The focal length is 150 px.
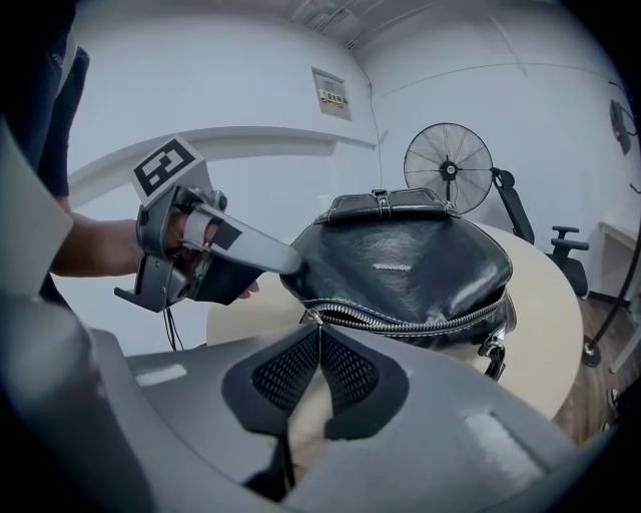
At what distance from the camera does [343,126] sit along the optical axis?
3.753 ft

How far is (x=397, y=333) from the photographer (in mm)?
96

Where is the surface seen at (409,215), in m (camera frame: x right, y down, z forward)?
(0.129, -0.053, 0.200)

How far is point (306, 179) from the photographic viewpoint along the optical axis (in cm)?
117.3

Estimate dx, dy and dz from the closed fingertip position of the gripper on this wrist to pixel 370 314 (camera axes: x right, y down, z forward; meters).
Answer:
(0.045, -0.005, 0.003)

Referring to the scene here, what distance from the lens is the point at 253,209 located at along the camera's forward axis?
971 mm

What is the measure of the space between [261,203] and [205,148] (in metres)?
0.52

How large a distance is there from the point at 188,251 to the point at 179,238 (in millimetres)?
19

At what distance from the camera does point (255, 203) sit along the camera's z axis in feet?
3.19

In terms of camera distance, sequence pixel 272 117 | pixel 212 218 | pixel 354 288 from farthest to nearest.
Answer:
pixel 272 117 > pixel 354 288 > pixel 212 218

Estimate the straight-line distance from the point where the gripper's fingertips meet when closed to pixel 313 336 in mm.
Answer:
15

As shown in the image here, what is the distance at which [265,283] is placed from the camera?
0.33 m

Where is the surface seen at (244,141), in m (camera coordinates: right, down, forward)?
(-0.515, -0.751, 0.827)

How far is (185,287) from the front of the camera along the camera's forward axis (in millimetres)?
116

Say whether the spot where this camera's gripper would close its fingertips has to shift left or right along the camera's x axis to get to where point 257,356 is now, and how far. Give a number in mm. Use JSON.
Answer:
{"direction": "left", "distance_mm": 22}

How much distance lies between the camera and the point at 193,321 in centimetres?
81.5

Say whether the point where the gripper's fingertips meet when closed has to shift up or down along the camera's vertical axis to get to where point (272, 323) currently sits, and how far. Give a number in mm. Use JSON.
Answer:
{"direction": "down", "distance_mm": 52}

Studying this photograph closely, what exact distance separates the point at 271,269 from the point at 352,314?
0.08 metres

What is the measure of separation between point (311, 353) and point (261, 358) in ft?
0.14

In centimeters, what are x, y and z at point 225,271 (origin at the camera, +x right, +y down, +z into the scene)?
(-9.2, 1.8, 13.2)

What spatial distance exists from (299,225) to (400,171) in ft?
4.00

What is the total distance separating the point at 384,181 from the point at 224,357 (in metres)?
1.88

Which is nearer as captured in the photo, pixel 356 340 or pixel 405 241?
pixel 356 340

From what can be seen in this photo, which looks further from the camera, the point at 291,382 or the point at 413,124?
the point at 413,124

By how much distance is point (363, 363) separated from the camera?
62mm

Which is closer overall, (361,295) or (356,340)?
(356,340)

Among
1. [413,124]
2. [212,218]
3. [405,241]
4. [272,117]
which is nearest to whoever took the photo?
[212,218]
